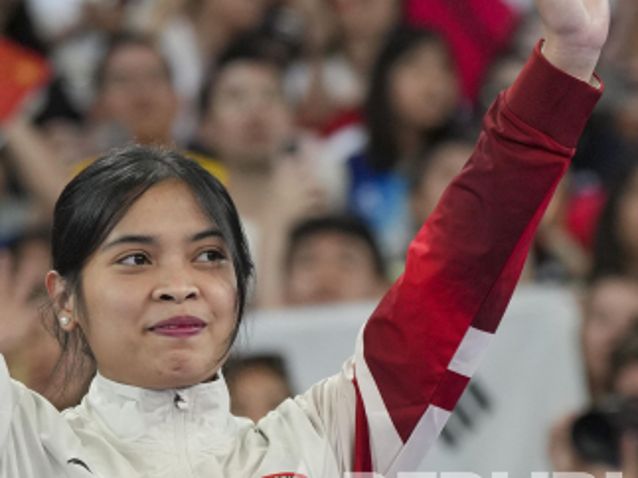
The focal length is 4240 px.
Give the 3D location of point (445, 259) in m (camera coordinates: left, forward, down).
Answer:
(-0.17, 5.63, 0.03)

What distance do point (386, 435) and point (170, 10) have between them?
1087 cm

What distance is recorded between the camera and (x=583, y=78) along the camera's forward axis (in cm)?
563

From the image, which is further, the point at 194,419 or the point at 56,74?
the point at 56,74

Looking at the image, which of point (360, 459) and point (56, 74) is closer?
point (360, 459)

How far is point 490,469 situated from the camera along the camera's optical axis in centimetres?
1238

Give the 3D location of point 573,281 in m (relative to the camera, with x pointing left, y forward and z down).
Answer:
(-0.85, 14.16, 0.14)

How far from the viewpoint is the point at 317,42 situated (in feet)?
55.0

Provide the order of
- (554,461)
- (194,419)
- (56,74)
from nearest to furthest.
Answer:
(194,419) → (554,461) → (56,74)

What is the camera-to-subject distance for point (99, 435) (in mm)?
5647

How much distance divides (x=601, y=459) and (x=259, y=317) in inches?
82.6

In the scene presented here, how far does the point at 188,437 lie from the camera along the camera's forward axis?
5.63 metres

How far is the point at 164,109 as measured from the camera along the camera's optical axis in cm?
1460

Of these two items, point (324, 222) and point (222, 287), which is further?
point (324, 222)

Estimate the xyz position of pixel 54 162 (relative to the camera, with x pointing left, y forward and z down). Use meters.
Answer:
(0.88, 14.10, -0.25)

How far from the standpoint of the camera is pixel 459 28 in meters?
17.8

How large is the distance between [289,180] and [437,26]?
3.67 metres

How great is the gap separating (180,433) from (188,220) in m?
0.29

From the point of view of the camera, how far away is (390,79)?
15189 mm

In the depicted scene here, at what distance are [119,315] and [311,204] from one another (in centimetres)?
848

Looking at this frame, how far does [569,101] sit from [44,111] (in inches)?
370

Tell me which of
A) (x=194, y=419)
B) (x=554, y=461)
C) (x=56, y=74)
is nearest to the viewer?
(x=194, y=419)

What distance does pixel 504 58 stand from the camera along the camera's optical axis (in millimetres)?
16315
